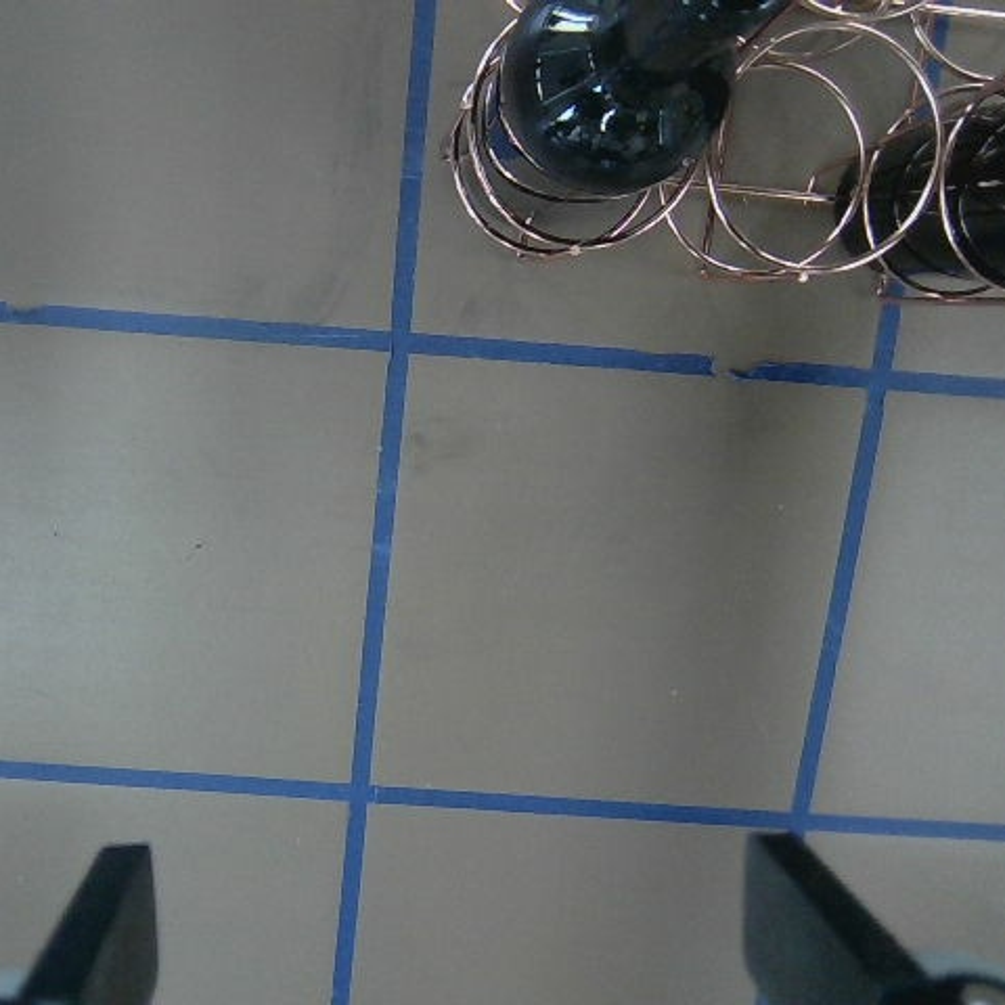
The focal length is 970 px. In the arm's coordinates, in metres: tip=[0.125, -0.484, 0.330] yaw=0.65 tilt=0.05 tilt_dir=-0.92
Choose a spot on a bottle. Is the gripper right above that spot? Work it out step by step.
Bottle: pixel (614, 84)
Spot straight below the gripper: (396, 524)
Offset right in the picture ≈ 0.058 m
Offset up in the picture ≈ 0.158 m
Picture right, in the arm's axes = (cos(yaw), sin(yaw)) = (cos(0.65), sin(0.65)) = (0.796, 0.605)
Picture up, in the arm's axes = (-sin(yaw), cos(yaw)) = (-0.605, 0.796)
Move = offset right × picture right + offset up × picture up = 0.058 × (0.796, 0.605) + 0.158 × (-0.605, 0.796) = (-0.049, 0.161) m
Target = tip + move = (0.125, -0.484) + (-0.049, 0.161) = (0.076, -0.323) m
Distance to move = √((-0.049)² + 0.161²) = 0.168 m
Lined up (within 0.02 m)? 0.168 ≥ 0.02, so no
